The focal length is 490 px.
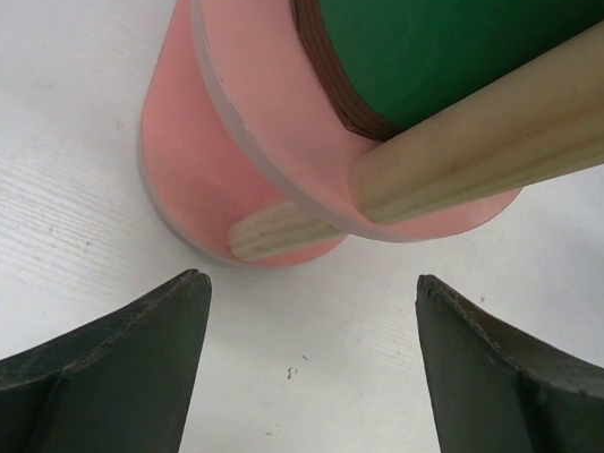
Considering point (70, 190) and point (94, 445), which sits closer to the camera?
point (94, 445)

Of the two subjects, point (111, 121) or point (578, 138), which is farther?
point (111, 121)

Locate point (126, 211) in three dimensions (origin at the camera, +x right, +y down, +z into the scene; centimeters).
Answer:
(-11.9, -1.0, 34.0)

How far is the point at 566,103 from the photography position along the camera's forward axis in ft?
0.34

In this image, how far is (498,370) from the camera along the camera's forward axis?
7.6cm

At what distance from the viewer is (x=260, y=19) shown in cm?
18.1

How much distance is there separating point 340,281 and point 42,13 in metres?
0.29

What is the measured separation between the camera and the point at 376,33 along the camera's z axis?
0.15 meters

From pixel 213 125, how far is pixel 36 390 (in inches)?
11.46

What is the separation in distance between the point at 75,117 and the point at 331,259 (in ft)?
0.69

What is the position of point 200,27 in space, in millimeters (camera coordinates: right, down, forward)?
(-37, -72, 179)

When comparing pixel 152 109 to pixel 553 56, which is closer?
pixel 553 56

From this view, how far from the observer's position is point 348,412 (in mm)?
380

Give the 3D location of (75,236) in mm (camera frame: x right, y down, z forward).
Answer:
(-147, 6, 325)

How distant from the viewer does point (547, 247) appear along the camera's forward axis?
1.632 ft

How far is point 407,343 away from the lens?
412mm

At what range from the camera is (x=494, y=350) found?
0.09m

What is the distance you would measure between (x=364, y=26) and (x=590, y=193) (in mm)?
498

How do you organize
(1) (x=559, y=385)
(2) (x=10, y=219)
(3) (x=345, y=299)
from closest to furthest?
(1) (x=559, y=385), (2) (x=10, y=219), (3) (x=345, y=299)

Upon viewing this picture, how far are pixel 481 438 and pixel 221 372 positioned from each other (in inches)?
11.20

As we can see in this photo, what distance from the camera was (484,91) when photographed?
128 mm

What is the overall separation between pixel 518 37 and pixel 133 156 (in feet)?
0.94

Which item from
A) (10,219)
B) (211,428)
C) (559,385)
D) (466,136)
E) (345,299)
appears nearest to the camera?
(559,385)
